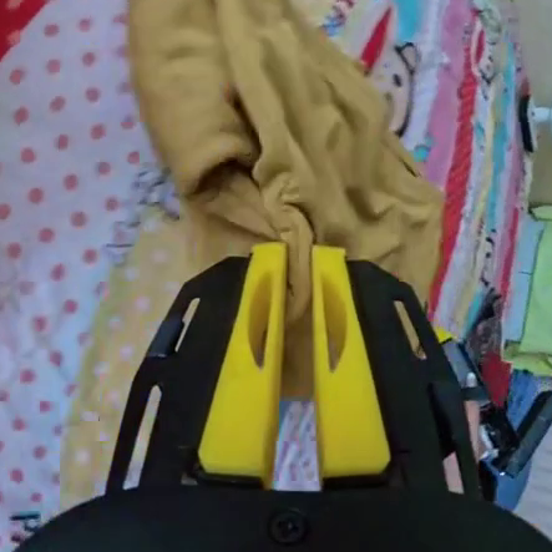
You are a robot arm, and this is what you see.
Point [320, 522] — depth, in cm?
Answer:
Approximately 4.9 cm.
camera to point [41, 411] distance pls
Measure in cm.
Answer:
Approximately 16.4 cm.
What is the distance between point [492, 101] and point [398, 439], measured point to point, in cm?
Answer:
Approximately 92.5 cm.
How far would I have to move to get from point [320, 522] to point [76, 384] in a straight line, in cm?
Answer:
Approximately 17.8 cm.
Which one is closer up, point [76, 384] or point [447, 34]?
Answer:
Point [76, 384].
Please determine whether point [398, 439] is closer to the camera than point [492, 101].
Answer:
Yes.
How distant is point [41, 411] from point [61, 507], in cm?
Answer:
Approximately 6.8 cm.
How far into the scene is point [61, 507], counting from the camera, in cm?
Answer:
Approximately 17.0 cm.
